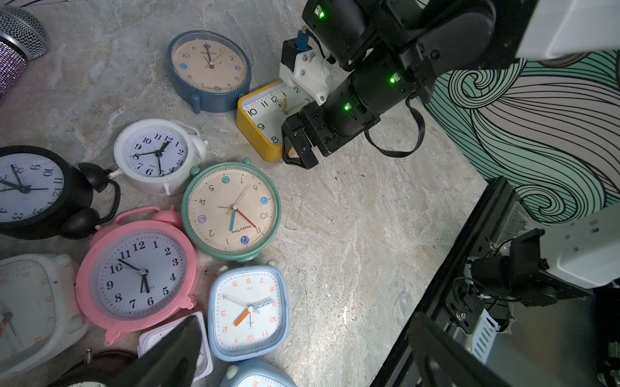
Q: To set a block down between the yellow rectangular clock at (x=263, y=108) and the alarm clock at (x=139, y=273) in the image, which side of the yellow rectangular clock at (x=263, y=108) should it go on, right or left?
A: left
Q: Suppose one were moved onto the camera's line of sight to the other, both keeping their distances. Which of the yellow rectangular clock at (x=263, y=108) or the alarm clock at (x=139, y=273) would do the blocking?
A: the alarm clock
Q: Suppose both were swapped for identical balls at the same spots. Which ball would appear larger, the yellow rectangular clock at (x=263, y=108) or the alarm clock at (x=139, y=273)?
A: the alarm clock
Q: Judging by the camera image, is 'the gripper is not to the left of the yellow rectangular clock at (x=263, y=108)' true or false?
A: true
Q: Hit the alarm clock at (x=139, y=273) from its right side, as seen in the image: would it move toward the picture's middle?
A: no
